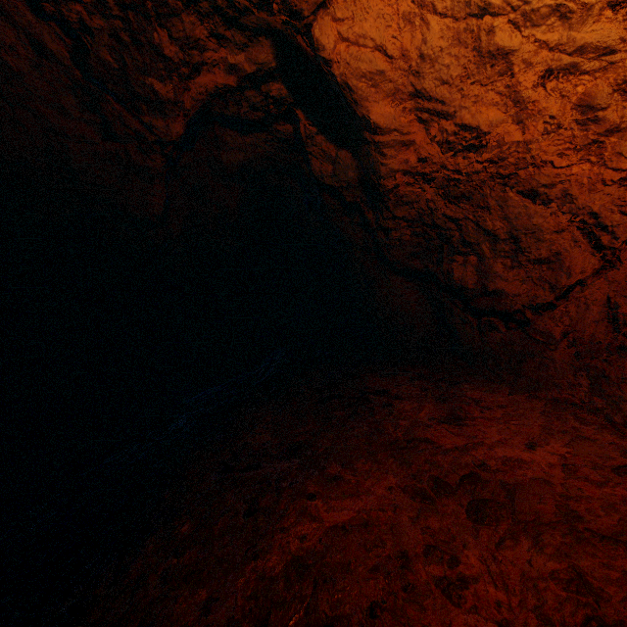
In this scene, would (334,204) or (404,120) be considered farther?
(334,204)

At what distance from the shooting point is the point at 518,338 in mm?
2957

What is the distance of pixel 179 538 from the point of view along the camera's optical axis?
1.92 metres

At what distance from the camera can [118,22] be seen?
2863 millimetres

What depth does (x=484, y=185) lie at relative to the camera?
3.20 metres

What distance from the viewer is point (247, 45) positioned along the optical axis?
3.24m

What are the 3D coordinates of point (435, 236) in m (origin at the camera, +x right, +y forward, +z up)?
(1.50, 3.85, 0.94)

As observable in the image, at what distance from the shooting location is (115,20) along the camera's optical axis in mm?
2848

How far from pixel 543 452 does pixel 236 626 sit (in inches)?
77.8

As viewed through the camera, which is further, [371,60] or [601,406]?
[371,60]

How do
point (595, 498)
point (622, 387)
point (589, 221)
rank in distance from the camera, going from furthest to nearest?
1. point (589, 221)
2. point (622, 387)
3. point (595, 498)

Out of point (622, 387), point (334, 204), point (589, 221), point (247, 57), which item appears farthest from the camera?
point (334, 204)

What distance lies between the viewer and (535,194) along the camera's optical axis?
9.62 ft

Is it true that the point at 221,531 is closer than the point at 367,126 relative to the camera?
Yes

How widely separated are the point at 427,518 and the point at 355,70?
12.8ft

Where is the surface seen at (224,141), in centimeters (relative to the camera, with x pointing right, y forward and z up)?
(-117, 415, 228)

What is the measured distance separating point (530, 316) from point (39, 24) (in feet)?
16.9

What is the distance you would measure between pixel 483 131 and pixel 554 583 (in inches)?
132

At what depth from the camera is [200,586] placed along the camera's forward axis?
1605mm

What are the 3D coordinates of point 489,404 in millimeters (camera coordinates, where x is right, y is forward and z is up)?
(1499, 2672, -772)

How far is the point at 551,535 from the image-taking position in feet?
4.88

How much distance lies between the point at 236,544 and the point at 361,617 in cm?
79

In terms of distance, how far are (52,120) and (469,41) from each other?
4.12 m
